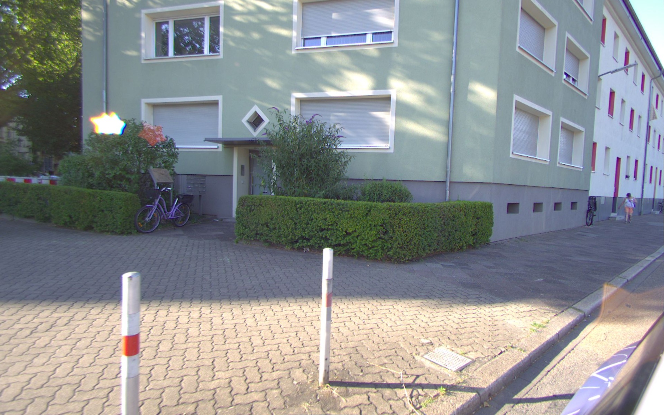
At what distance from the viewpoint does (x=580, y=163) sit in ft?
45.3

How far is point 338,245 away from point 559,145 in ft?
33.0

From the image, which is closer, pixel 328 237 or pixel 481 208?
pixel 328 237

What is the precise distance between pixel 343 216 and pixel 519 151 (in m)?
6.61

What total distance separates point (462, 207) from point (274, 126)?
4.73 m

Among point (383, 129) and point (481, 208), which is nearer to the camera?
point (481, 208)

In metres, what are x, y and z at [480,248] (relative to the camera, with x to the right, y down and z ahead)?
(3.76, 1.05, 8.44)

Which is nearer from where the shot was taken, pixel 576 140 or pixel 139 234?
pixel 139 234

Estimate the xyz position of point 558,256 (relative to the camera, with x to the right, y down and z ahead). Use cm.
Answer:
(536, 117, 796)

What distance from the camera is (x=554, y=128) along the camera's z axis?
1177cm

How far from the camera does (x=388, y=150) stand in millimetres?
9828

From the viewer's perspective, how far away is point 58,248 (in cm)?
624

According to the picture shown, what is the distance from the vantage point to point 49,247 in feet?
20.7

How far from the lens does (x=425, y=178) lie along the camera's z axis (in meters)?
9.65

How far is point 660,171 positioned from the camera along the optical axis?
1197 inches

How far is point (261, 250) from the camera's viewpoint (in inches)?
268

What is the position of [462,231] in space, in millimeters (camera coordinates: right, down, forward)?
(3083, 617, 7828)

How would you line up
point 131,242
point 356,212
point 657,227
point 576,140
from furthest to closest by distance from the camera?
1. point 657,227
2. point 576,140
3. point 131,242
4. point 356,212

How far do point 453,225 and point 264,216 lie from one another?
4074 millimetres

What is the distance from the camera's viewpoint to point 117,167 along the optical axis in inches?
332

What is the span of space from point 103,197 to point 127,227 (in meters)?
0.83

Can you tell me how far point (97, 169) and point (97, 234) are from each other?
5.84ft

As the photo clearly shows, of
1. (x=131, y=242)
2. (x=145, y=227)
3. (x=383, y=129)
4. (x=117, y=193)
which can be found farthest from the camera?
(x=383, y=129)
